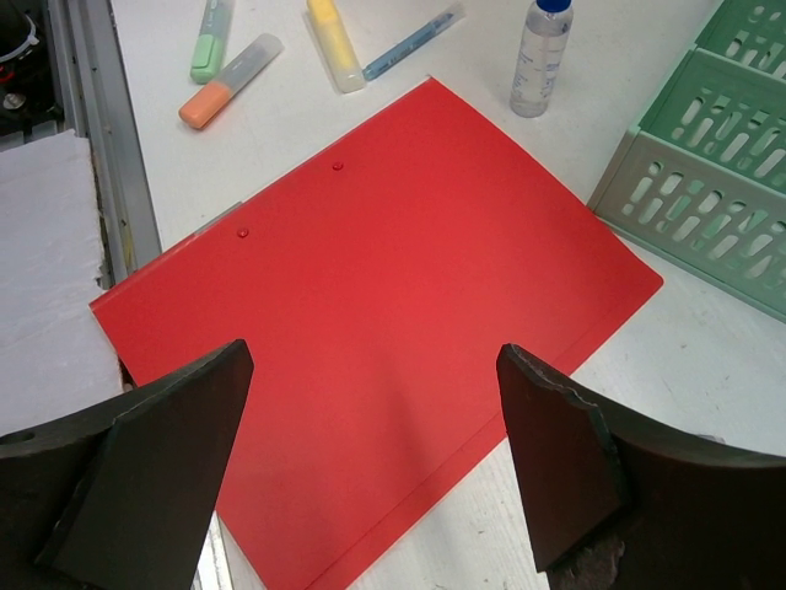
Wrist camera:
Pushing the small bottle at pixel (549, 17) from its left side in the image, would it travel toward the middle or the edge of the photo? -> the edge
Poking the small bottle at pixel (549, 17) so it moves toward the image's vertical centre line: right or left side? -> right
